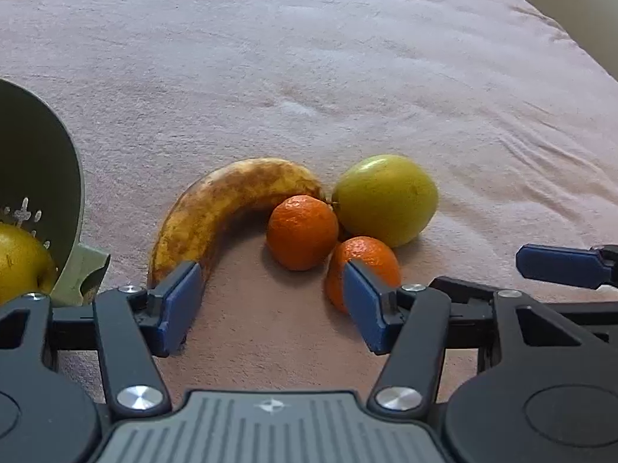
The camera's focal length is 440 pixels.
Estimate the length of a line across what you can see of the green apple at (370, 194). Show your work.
True size ≈ 6.7 cm
Edges: (335, 184), (434, 213)
Apparent size = √((434 − 335)² + (213 − 184)²) = 103 px
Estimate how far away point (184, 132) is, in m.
0.324
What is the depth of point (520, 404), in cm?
4.9
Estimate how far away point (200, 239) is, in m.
0.230
